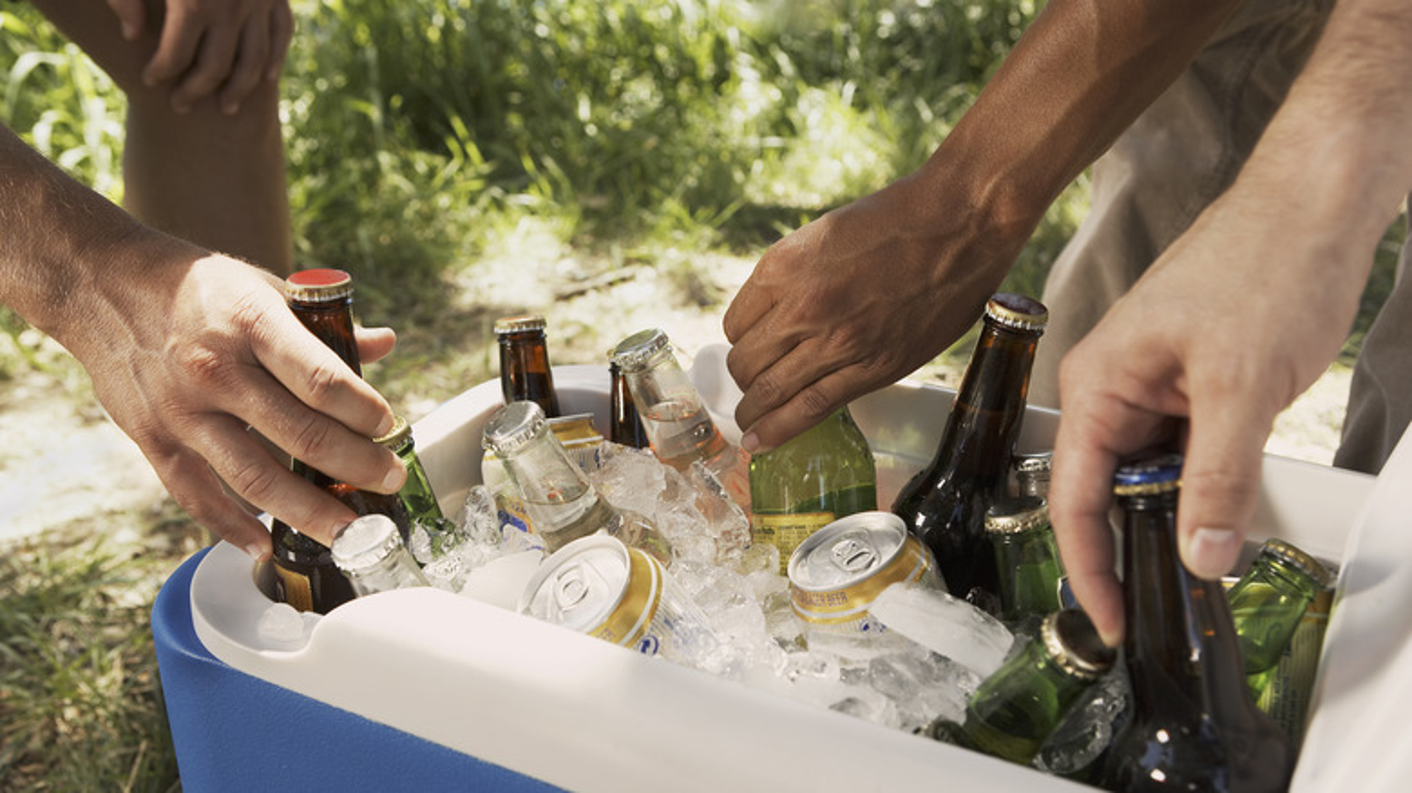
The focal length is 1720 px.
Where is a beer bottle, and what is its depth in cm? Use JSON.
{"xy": [288, 544], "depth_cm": 84.1}
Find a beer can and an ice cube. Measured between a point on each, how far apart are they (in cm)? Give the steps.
Beer can: pixel (614, 598), depth ≈ 74.6 cm
Ice cube: pixel (944, 625), depth ≈ 73.9 cm
Difference in the image plane ≈ 14.2 cm
Depth difference = 74.6 - 73.9 = 0.7 cm
Straight-line distance = √(difference in the image plane² + depth difference²) = √(14.2² + 0.7²) = 14.2 cm
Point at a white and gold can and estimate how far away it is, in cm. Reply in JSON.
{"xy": [855, 571], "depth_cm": 77.1}
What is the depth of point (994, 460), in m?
0.88
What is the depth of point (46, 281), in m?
0.82
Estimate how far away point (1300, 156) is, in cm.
66.8
